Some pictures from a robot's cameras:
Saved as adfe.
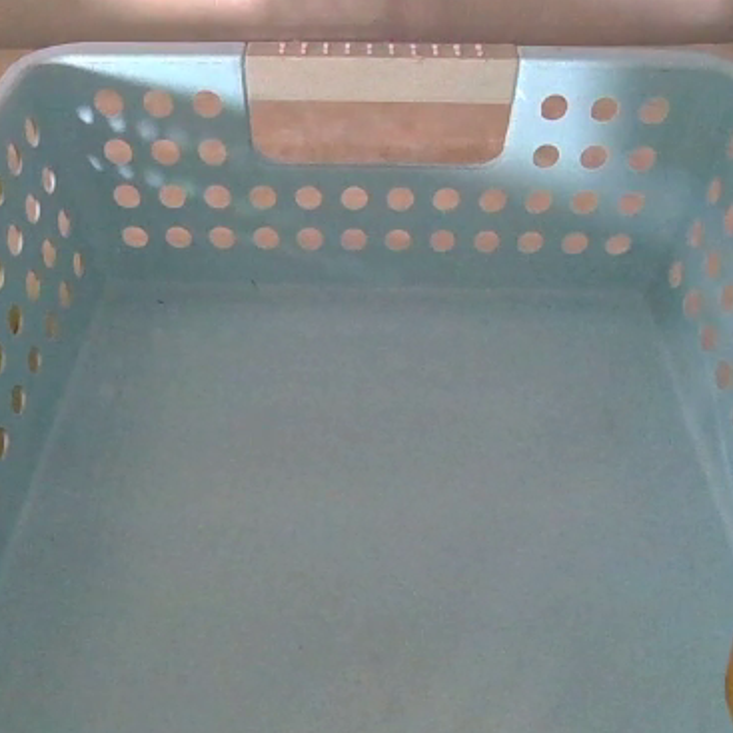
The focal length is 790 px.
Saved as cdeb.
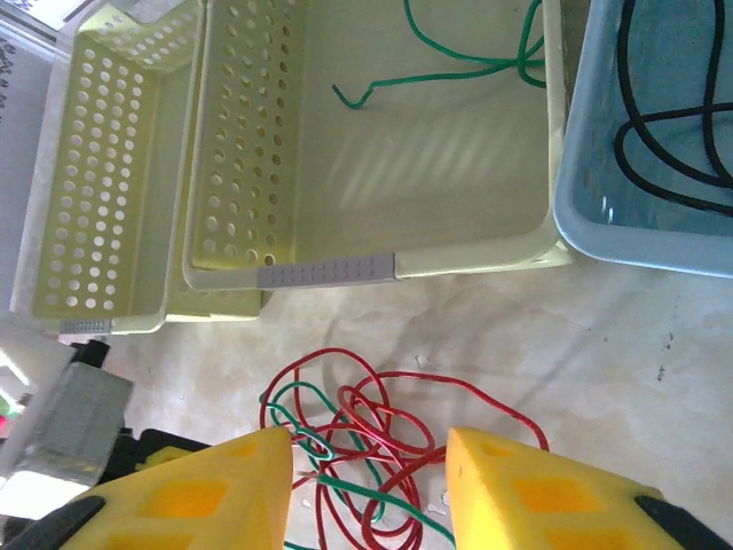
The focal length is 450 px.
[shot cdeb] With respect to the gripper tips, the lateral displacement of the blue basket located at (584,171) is 0.073 m to the right.
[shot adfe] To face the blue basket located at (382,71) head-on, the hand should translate 0.012 m to the right and 0.048 m up.
